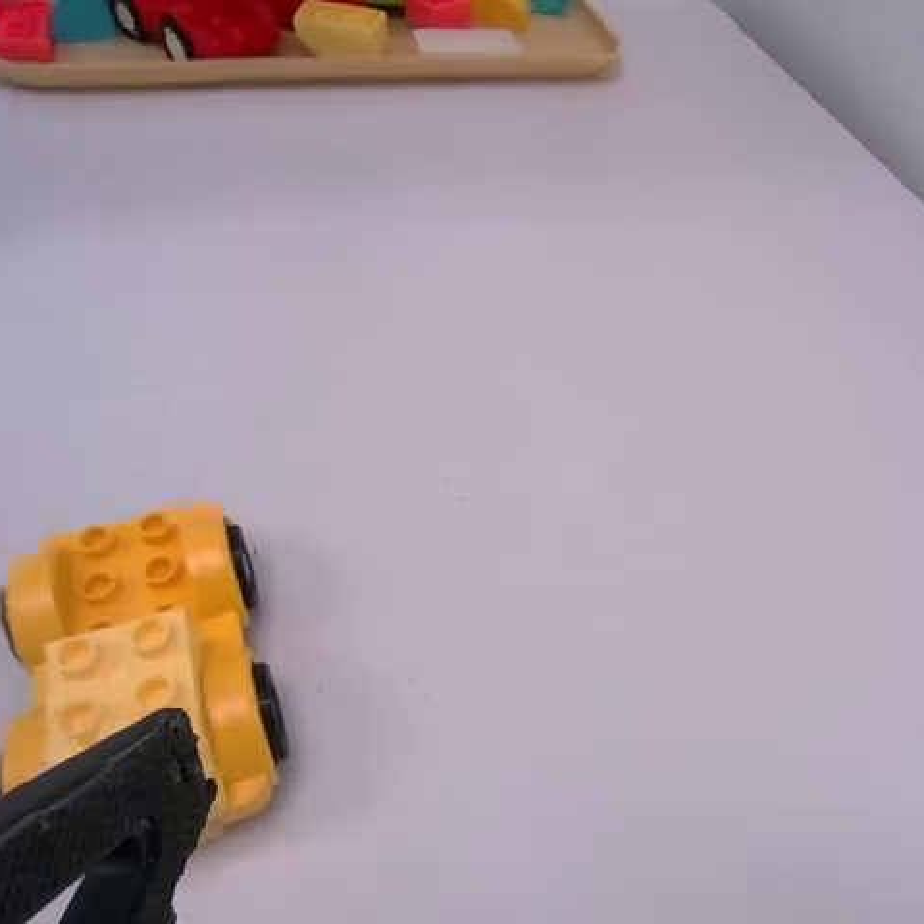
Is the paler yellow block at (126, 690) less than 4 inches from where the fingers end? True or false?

False

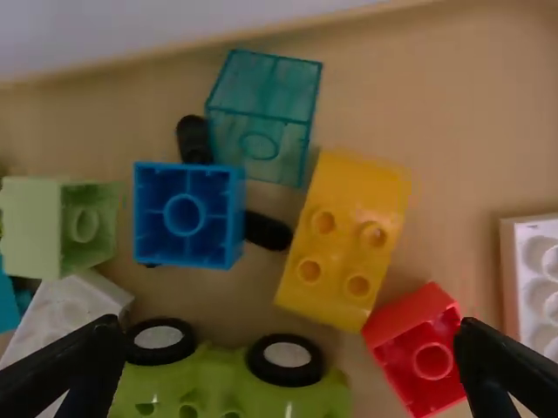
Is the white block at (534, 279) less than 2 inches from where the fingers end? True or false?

False

